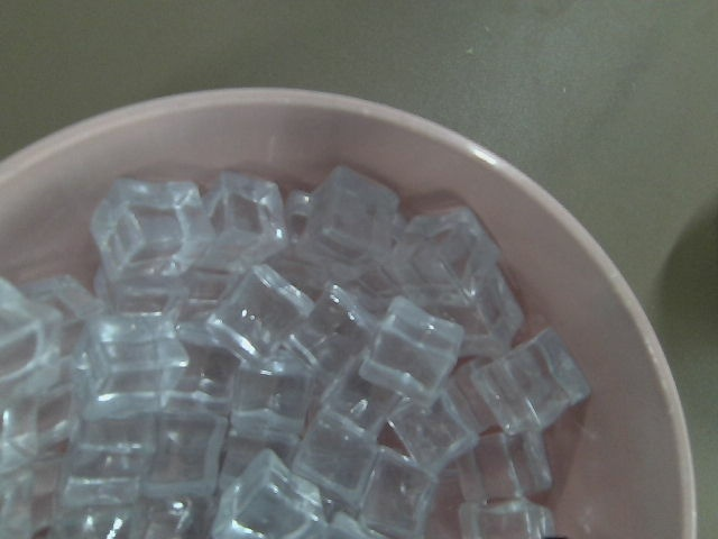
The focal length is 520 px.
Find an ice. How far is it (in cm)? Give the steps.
Pixel: (150, 229)
Edge pixels: (91, 231), (208, 222)
Size in pixels = sqrt((208 - 91)^2 + (231 - 222)^2) = 117 px
Physical size ≈ 3.0 cm
Distance from the camera = focal length * physical size / size in pixels = 520 * 3.0 / 117 = 13.3 cm
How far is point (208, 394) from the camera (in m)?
0.15
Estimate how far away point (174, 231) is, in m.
0.14
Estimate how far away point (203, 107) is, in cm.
11.3
